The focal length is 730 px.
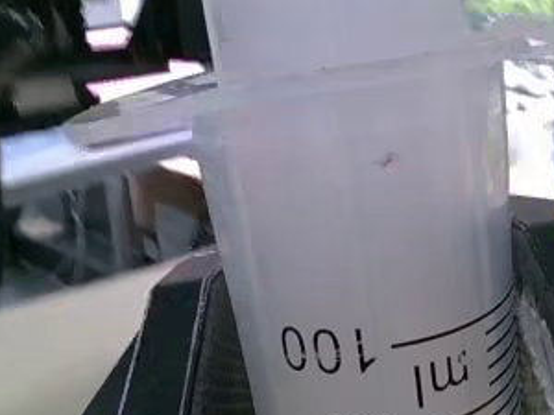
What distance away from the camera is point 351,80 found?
7.2 cm

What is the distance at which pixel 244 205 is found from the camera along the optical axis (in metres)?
0.078

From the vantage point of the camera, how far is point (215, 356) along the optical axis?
0.075 m

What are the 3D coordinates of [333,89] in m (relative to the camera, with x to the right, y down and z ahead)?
(0.006, -0.012, 0.072)

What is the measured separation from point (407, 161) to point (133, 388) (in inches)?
1.36

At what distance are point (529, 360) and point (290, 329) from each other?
0.093ft

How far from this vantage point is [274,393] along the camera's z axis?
81mm

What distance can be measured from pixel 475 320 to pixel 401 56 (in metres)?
0.029

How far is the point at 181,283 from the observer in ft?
0.284

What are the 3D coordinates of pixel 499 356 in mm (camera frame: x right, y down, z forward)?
(25, 17, 82)

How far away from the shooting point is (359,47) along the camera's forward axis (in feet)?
0.246

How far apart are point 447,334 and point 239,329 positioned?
0.023 m

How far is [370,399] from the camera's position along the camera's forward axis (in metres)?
0.078

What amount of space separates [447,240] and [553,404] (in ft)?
0.066

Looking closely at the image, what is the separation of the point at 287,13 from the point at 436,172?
23mm

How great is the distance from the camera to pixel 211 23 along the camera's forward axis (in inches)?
3.15

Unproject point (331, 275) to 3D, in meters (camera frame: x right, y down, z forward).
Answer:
(0.006, 0.007, 0.075)

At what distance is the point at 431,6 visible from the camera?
7.6 centimetres
